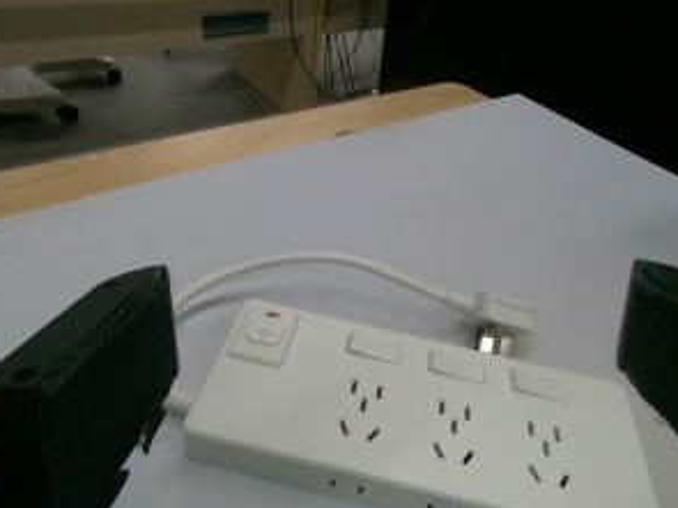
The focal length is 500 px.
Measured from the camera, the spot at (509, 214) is 425 mm away.
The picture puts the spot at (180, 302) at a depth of 288 mm.
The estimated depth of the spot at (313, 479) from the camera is 222 mm.
